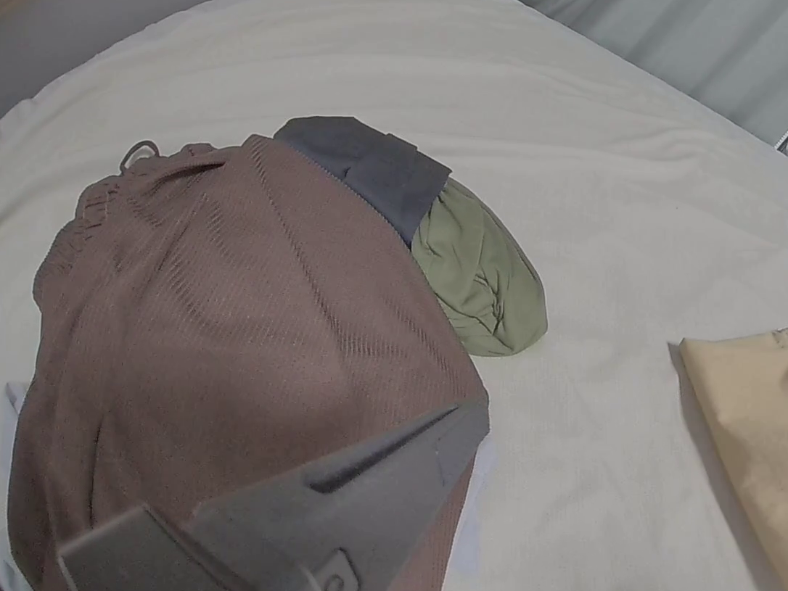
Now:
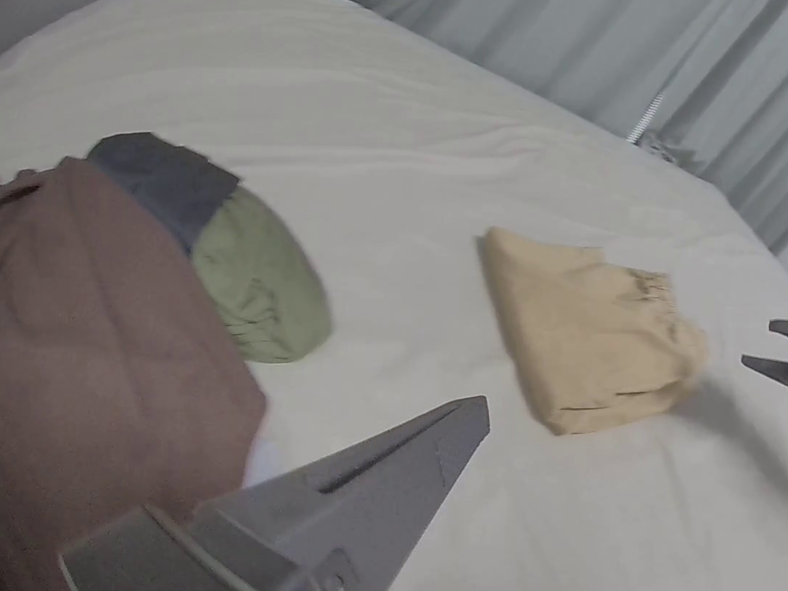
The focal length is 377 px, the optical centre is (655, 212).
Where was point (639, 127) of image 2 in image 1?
[786, 134]
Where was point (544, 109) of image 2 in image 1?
[700, 112]
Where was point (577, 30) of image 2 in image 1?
[733, 36]
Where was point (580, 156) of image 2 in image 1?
[738, 163]
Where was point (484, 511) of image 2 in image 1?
[680, 516]
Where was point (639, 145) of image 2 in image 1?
[785, 152]
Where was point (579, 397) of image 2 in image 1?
[771, 411]
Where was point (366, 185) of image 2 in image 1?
[562, 182]
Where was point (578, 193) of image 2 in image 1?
[742, 201]
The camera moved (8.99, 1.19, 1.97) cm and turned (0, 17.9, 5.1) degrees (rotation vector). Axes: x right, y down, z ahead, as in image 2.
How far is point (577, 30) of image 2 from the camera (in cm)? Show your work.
Match in image 1: (733, 36)
Lens distortion: too large to triangulate
Depth by eye ≈ 111.3 cm
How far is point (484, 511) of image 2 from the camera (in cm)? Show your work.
Match in image 1: (680, 516)
Lens distortion: too large to triangulate
Depth by eye ≈ 21.4 cm
